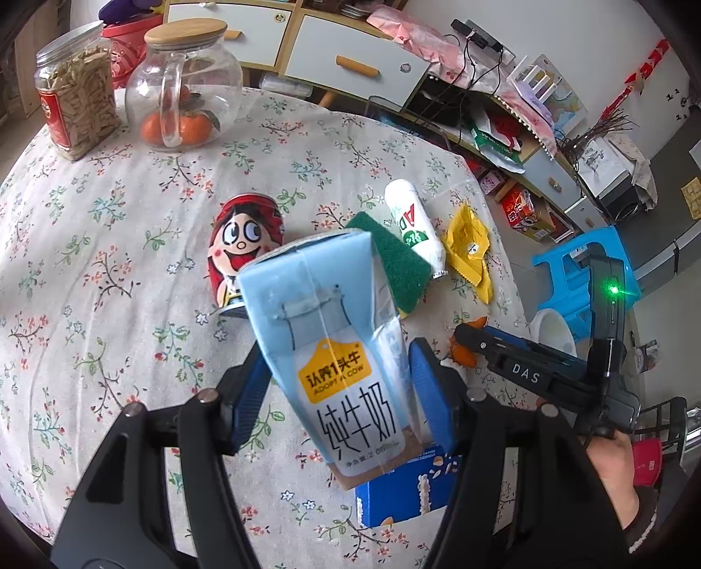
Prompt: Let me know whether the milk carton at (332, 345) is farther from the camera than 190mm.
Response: no

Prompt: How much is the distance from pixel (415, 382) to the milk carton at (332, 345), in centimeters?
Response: approx. 3.9cm

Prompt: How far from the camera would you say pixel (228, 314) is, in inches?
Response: approx. 6.7in

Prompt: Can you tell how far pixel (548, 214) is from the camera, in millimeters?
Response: approx. 1070mm

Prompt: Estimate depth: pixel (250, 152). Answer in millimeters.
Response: approx. 257mm

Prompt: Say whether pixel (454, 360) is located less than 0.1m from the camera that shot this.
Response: no

